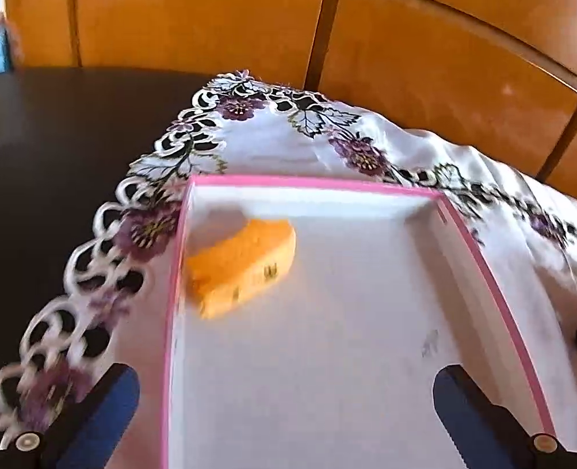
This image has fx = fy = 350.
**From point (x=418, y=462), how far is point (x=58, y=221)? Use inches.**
I'd say 10.5 in.

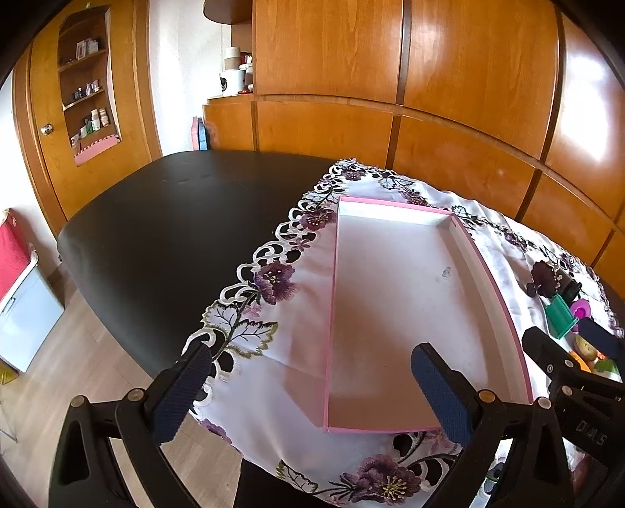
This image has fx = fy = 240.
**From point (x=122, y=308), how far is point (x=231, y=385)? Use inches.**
I'd say 7.1 in.

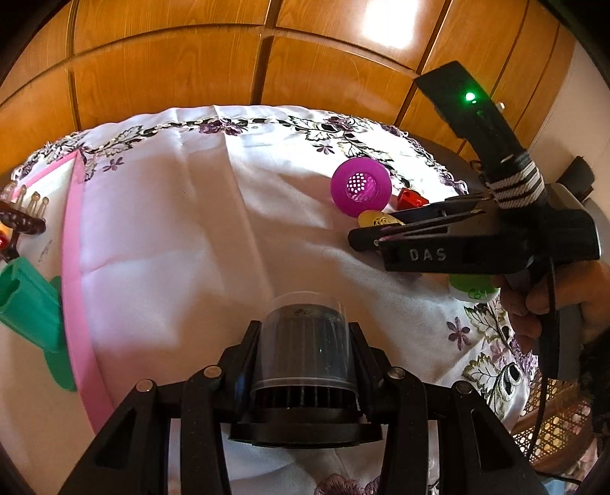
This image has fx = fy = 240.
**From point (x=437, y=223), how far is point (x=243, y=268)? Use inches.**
I'd say 4.7 in.

